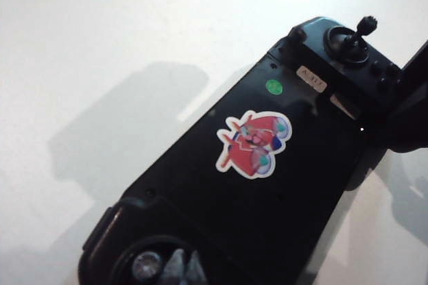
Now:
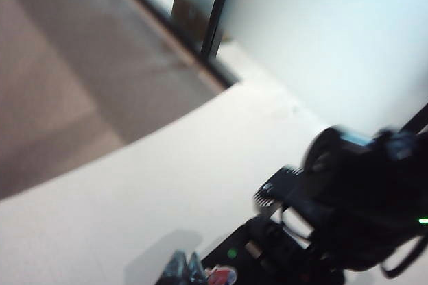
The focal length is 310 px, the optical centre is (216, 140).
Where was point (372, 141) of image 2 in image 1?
moved
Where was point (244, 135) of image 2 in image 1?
out of view
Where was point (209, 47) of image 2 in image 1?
out of view
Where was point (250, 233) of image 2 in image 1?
[303, 47]
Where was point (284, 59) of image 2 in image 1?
out of view
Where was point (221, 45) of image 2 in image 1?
out of view
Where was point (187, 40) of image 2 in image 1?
out of view
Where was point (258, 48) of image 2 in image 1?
out of view
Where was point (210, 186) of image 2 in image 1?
out of view
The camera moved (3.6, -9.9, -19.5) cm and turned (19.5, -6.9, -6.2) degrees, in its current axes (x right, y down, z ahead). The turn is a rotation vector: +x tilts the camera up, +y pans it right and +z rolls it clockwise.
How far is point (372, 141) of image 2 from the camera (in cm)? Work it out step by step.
Same point in image 1: it moved, so can't triangulate
Estimated depth ≈ 21.7 cm
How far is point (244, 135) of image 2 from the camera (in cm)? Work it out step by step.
Same point in image 1: out of view, so can't triangulate
Estimated depth ≈ 54.1 cm
